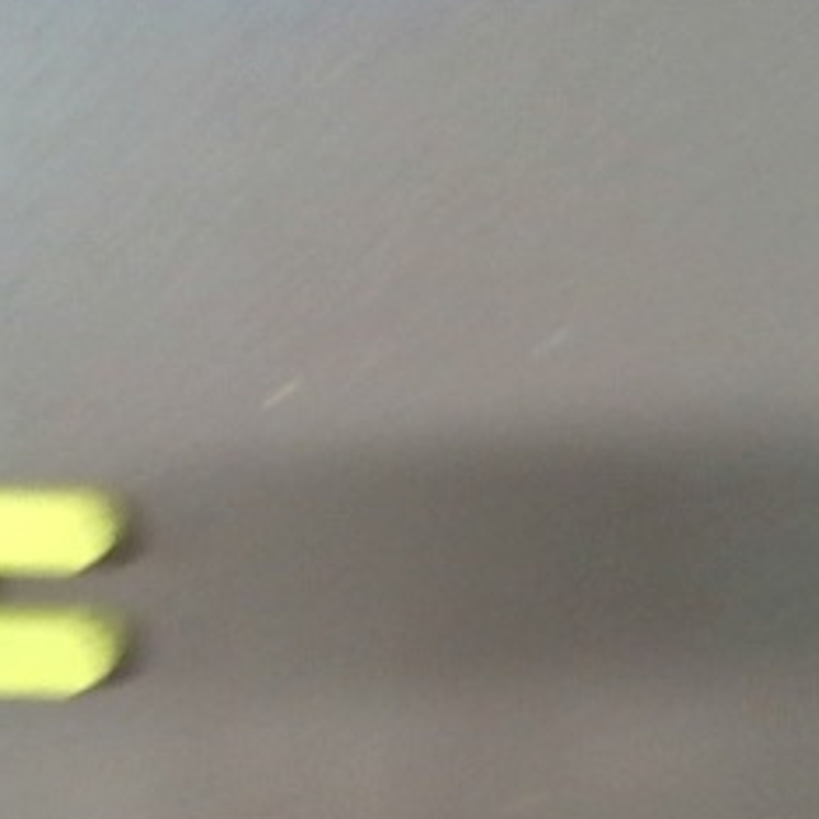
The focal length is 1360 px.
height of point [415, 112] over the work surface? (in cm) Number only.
0.0
